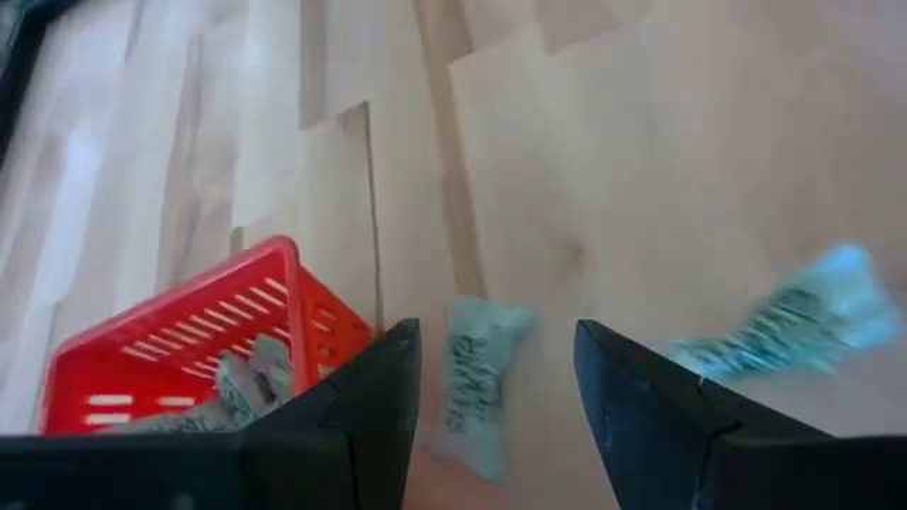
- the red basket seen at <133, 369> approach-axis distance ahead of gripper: 5.3cm.
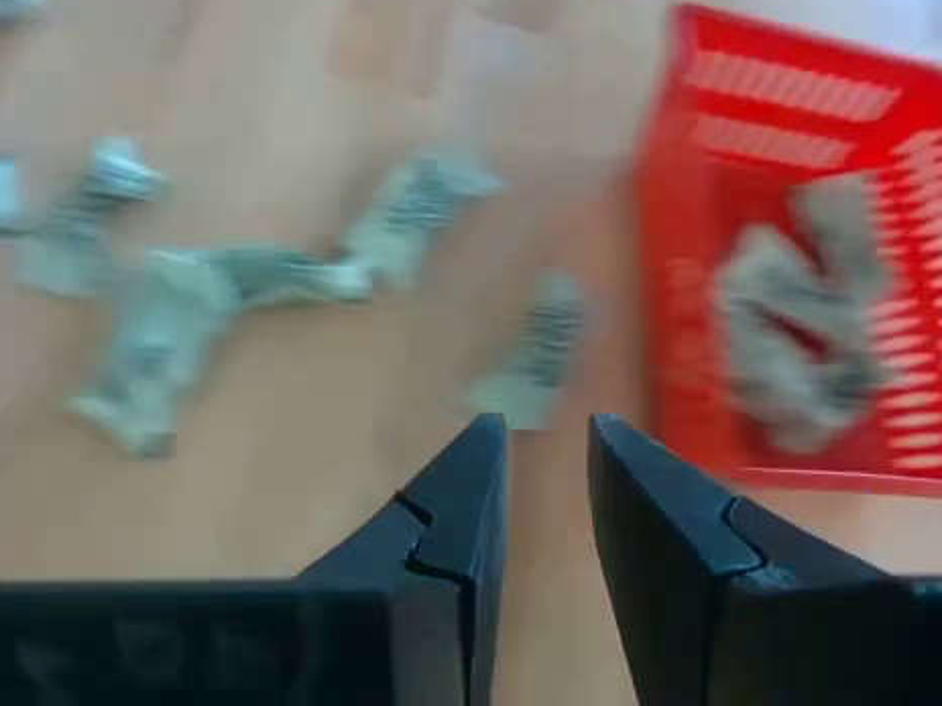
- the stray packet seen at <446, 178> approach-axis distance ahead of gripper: 13.1cm.
